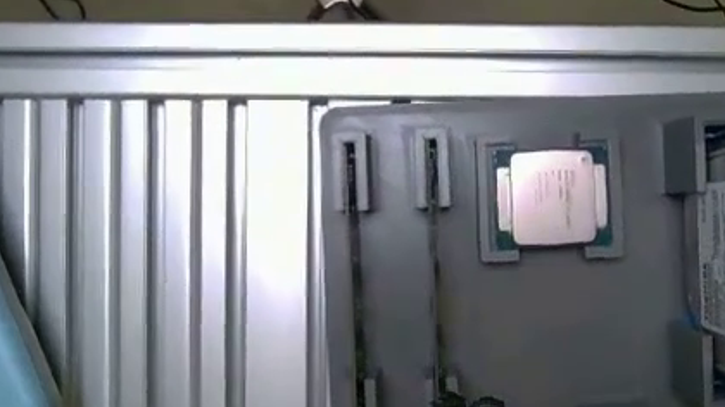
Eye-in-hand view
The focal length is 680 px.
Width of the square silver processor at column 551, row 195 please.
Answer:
around 4.9cm
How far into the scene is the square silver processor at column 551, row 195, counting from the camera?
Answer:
around 30.4cm
